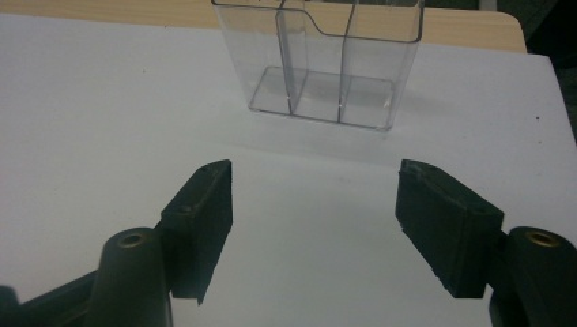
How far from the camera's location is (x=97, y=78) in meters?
0.318

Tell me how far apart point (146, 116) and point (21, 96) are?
15.6 cm

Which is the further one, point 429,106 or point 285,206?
point 429,106

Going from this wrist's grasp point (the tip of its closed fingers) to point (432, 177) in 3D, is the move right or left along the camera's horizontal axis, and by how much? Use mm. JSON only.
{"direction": "right", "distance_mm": 32}

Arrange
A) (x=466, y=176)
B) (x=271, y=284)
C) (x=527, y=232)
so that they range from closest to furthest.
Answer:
(x=527, y=232) → (x=271, y=284) → (x=466, y=176)

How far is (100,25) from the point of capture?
1.219 ft

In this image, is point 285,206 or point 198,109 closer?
point 285,206

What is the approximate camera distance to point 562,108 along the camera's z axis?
23.8cm

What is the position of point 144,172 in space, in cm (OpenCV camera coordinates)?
(-12.0, 0.7, 24.9)

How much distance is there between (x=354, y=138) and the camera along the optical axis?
0.801ft

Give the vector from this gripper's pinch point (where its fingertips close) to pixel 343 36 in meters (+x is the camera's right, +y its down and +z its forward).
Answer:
(0.024, -0.084, 0.062)

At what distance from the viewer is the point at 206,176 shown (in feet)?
0.281

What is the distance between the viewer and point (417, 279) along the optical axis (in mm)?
186

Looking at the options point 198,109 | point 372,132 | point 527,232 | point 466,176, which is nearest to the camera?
point 527,232

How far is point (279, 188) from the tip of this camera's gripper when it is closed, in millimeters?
117

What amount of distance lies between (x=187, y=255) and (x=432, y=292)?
17.0cm

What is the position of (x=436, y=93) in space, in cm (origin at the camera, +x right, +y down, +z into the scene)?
(13.1, -6.2, 25.9)

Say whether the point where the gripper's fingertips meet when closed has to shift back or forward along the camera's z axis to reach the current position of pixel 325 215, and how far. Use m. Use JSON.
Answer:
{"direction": "forward", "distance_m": 0.101}

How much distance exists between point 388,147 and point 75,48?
374 mm

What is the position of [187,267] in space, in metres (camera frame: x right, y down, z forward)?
(-0.023, 0.024, 0.068)

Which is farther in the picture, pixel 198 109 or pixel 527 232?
pixel 198 109

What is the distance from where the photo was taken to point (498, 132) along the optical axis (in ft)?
0.765

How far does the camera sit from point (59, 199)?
0.244 meters

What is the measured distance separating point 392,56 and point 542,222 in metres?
0.151

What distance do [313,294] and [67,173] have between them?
0.233m

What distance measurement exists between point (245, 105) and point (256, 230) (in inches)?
4.82

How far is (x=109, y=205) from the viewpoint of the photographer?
0.775 feet
